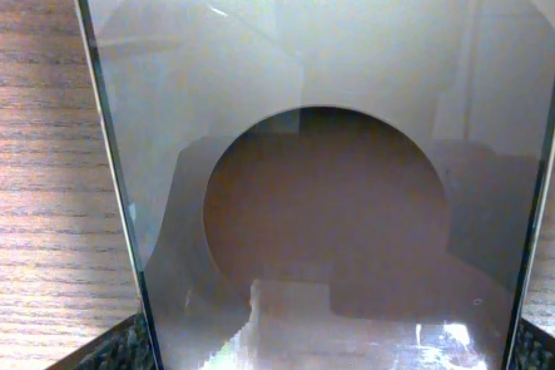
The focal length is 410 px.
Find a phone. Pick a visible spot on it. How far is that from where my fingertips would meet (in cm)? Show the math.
Where the fingertips would meet: pixel (334, 339), depth: about 9.5 cm
Phone: pixel (328, 99), depth: about 7.0 cm
Ahead = object depth - fingertip depth = 7.0 - 9.5 = -2.5 cm
Right of the fingertips: about -0.1 cm
Down from the fingertips: about -5.0 cm
Straight-line distance = sqrt(ahead^2 + right^2 + down^2) = sqrt((-2.5)^2 + (-0.1)^2 + (-5.0)^2) = 5.6 cm
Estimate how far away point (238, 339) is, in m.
0.09
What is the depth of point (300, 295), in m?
0.08
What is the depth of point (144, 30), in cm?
6.7
